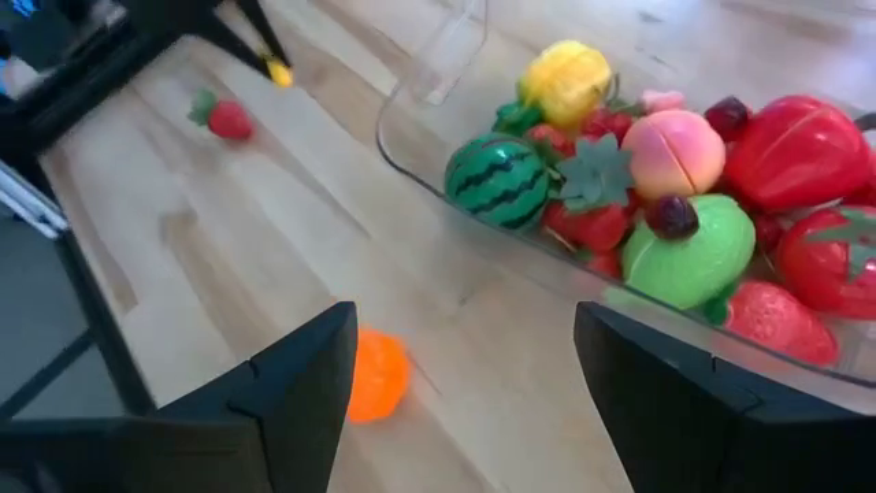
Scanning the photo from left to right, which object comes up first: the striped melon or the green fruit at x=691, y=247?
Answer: the striped melon
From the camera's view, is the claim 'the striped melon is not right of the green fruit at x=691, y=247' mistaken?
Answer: no
